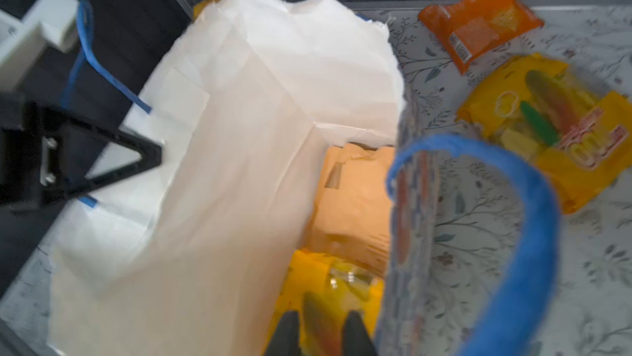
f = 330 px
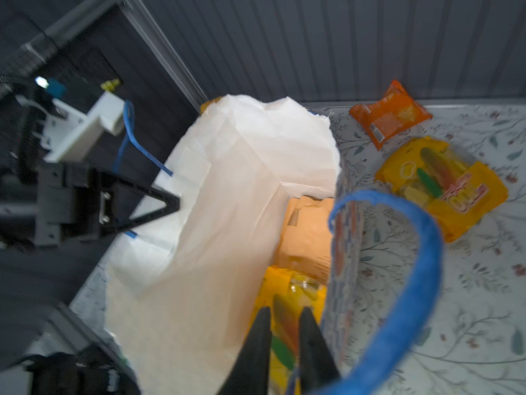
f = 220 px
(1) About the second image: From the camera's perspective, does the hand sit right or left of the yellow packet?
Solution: left
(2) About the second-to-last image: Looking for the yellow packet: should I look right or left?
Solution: right
